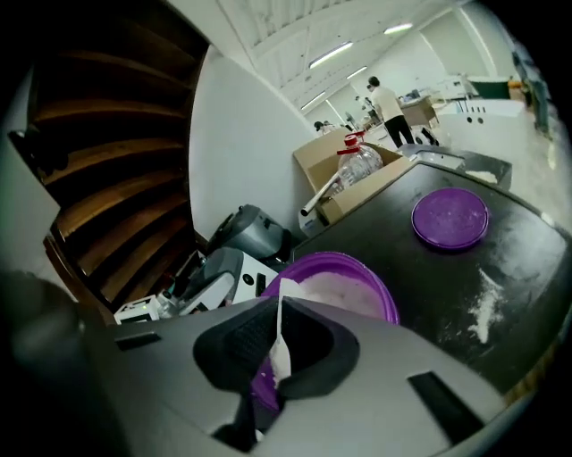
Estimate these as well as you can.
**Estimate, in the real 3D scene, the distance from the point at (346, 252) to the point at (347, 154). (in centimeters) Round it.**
52 centimeters

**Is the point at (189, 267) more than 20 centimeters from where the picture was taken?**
Yes

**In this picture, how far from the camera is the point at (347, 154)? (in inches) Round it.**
23 inches

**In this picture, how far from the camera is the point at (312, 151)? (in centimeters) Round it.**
105 centimeters

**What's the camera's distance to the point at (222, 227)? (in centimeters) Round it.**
101 centimeters

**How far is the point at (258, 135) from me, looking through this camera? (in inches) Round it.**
42 inches

